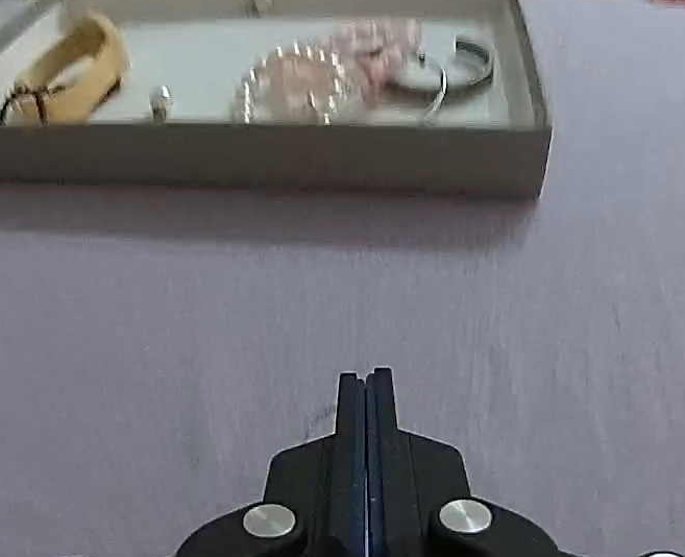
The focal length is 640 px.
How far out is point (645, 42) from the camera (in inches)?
14.35

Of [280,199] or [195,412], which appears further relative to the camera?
[280,199]

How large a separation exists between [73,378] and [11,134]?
5.13 inches

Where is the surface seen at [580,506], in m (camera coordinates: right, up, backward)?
(0.065, -0.064, -0.162)

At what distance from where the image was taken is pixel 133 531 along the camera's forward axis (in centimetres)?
16.4

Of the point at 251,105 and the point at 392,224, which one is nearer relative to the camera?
the point at 392,224

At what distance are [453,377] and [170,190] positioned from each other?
0.492 feet

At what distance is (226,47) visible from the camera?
0.37 m

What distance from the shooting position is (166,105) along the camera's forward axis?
1.030ft

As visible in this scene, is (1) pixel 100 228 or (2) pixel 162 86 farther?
(2) pixel 162 86

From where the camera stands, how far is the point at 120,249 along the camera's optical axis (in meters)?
0.25

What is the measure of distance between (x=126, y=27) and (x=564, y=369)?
0.37 meters

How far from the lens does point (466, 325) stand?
0.21m

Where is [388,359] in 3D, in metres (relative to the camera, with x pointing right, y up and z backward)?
(0.014, -0.026, -0.204)

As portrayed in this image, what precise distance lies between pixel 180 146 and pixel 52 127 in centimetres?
6.1

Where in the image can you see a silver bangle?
(459, 67)

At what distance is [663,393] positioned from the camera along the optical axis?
0.18 m

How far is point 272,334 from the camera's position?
214mm
